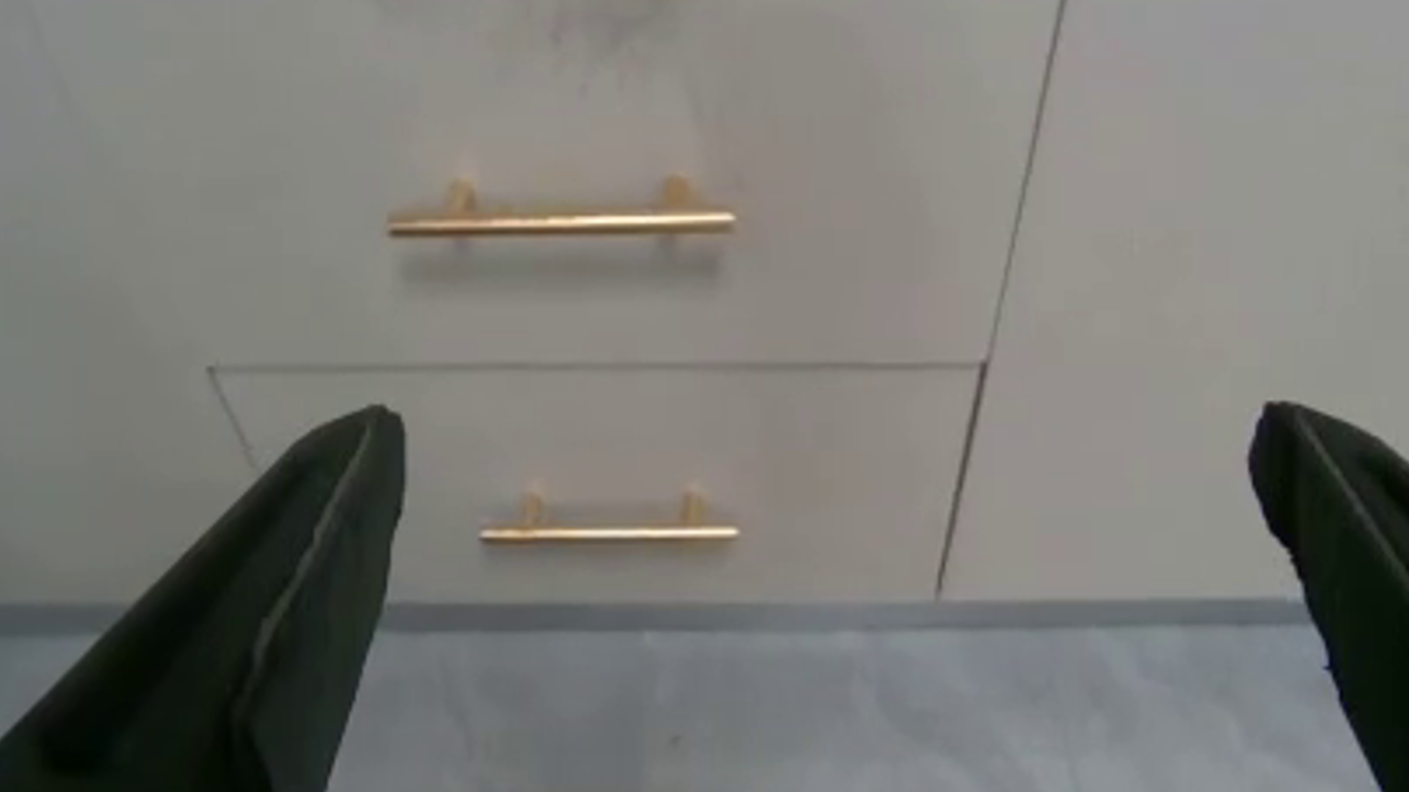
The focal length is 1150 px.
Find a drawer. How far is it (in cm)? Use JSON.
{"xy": [312, 75], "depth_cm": 47.4}
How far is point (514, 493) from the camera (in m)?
0.70
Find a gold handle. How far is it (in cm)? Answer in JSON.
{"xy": [681, 218], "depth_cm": 51.5}
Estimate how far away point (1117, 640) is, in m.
0.84
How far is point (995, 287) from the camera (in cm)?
58.0
